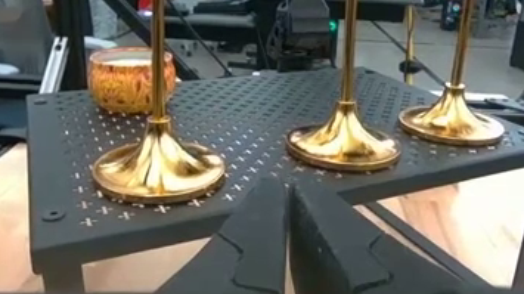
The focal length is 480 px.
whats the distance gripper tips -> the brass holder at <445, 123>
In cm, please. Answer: 23.5cm
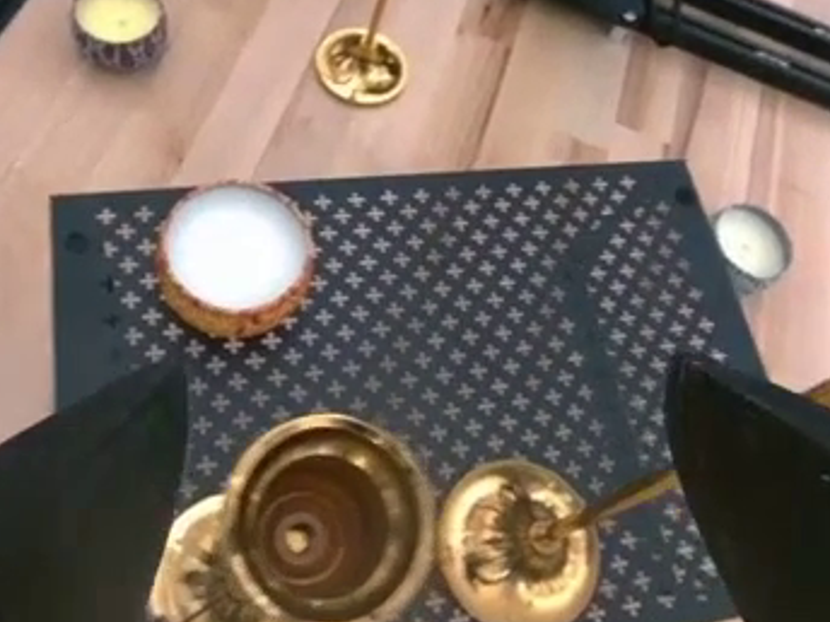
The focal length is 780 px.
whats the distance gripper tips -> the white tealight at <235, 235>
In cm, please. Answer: 21.3cm
